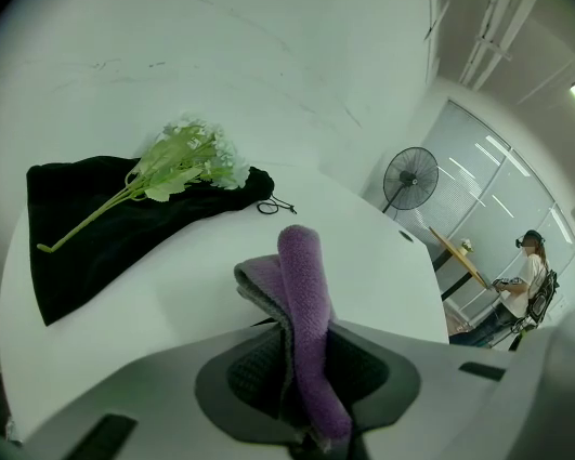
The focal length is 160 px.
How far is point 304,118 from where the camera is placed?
497mm

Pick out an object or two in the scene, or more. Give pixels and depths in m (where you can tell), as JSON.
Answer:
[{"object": "cloth", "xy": [302, 292], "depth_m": 0.087}, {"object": "fan", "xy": [410, 178], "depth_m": 1.557}, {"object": "person", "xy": [524, 281]}]

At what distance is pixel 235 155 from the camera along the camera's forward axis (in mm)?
218

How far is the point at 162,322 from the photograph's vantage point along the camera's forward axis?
0.093 m

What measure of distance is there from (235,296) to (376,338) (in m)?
0.114

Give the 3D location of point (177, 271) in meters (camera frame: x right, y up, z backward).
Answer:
(-0.099, -0.035, -0.130)

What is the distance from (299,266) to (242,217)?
0.163m

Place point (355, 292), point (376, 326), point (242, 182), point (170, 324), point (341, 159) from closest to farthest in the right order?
point (170, 324)
point (376, 326)
point (355, 292)
point (242, 182)
point (341, 159)

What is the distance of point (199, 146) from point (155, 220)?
0.123 meters

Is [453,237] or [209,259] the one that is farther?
[453,237]

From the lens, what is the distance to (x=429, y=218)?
70.49 inches

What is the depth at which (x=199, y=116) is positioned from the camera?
0.280 meters

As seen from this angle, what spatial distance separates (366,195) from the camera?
212.4cm

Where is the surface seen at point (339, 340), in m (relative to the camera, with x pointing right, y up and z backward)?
(0.026, -0.056, -0.070)

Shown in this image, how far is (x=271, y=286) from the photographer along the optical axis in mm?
97

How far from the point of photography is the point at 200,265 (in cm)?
14.5

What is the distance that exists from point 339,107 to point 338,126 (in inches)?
3.67

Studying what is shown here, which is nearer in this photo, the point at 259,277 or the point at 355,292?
the point at 259,277
